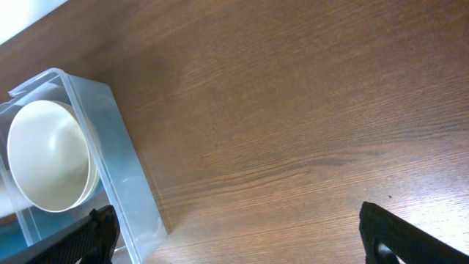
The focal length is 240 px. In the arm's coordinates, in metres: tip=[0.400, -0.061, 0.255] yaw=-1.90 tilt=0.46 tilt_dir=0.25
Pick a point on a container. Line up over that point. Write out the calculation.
Container: pixel (57, 86)
Where the gripper would land: (281, 147)
Gap right in the picture ≈ -0.319 m
Gap up in the picture ≈ 0.087 m
Picture right, in the arm's axes = (cos(yaw), sin(yaw)) = (cos(-1.90), sin(-1.90)) = (-0.323, -0.946)
Picture up, in the arm's axes = (-sin(yaw), cos(yaw)) = (0.946, -0.323)
Move = gap right · picture right + gap up · picture up = -0.319 · (-0.323, -0.946) + 0.087 · (0.946, -0.323) = (0.185, 0.274) m
Target = tip + move = (0.400, -0.061) + (0.185, 0.274) = (0.585, 0.213) m
Distance to move = √(0.185² + 0.274²) = 0.331 m
Lined up already (within 0.02 m)? 0.331 ≥ 0.02, so no
